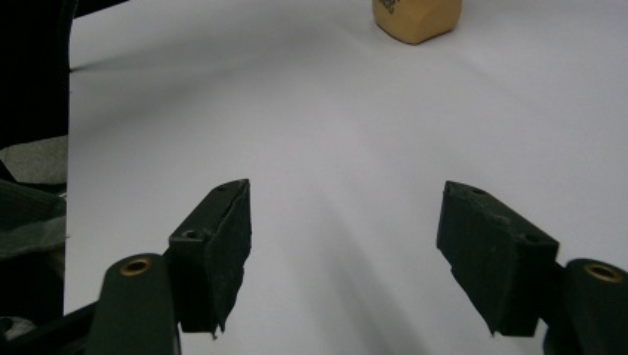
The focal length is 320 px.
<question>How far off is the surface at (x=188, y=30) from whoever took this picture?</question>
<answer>392 mm</answer>
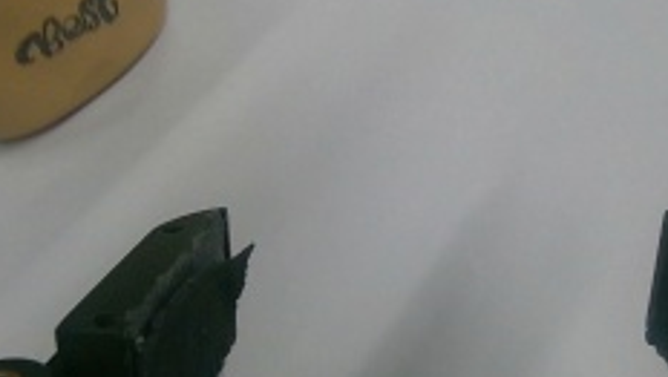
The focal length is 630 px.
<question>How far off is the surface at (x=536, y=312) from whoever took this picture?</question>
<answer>172 mm</answer>
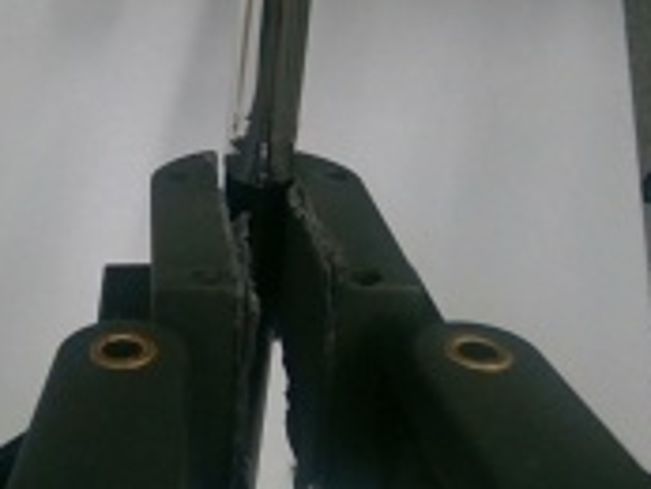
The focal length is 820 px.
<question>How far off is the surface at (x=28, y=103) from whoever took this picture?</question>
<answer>238 mm</answer>
